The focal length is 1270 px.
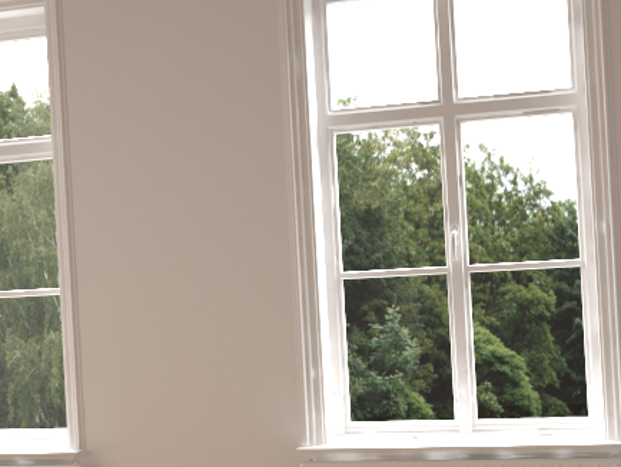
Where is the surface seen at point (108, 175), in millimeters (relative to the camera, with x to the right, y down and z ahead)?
(-830, -237, 5183)

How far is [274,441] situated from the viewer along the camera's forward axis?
4981 millimetres

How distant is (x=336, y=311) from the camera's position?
201 inches

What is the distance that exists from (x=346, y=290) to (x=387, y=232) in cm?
28

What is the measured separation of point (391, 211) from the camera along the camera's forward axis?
16.7 feet

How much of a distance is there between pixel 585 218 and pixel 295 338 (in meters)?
1.20

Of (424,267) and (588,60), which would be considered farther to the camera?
(424,267)

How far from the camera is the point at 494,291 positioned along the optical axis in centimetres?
499

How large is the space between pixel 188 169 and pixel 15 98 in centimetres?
97

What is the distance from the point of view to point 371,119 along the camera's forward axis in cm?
509

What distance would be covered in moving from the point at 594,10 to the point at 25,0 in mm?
2317

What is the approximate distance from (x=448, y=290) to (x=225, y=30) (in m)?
1.36

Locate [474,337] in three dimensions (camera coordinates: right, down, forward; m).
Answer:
(0.64, 0.41, 5.00)

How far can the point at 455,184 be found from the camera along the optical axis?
197 inches

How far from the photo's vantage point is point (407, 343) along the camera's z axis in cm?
507

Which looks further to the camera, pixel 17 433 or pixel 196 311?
pixel 17 433

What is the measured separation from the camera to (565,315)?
4920 millimetres

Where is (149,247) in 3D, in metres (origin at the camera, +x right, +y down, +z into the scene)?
(-0.65, 0.06, 5.13)

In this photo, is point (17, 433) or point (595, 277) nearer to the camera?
point (595, 277)

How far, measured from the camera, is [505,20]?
501cm

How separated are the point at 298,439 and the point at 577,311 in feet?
3.89

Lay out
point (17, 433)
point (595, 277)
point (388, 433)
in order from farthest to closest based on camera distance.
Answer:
point (17, 433) > point (388, 433) > point (595, 277)

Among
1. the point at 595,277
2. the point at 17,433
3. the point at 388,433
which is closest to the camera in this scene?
the point at 595,277
